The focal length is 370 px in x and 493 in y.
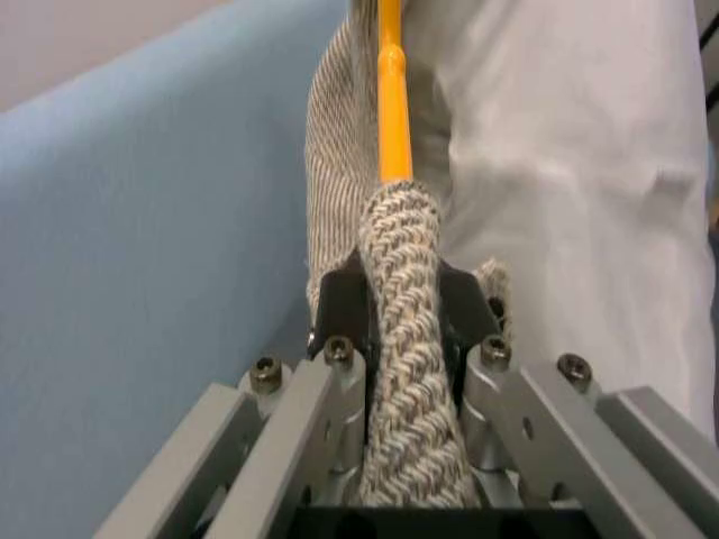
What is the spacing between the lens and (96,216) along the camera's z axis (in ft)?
1.364

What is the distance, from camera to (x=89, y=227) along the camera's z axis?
0.412m

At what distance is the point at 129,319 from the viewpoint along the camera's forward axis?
0.461 meters

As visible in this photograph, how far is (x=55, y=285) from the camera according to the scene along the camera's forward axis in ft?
1.281

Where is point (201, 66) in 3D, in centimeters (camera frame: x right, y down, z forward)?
(-21.5, -21.5, 50.2)

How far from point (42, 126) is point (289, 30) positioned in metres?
0.364

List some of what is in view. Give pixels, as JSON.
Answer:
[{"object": "yellow hanger", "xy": [391, 102]}]

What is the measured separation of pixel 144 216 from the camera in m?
0.460

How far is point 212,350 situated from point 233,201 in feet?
0.585

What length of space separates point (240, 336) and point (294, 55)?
369 mm

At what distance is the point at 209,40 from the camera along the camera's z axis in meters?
0.516

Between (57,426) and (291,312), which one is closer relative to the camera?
(57,426)

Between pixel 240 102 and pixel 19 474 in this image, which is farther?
pixel 240 102

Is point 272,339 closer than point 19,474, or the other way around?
point 19,474

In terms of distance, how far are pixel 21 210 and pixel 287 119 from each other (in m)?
0.370

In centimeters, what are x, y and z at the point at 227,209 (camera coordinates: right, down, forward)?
(-19.7, -7.2, 55.4)

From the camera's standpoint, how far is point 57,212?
386 millimetres

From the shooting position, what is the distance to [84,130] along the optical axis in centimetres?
40.7
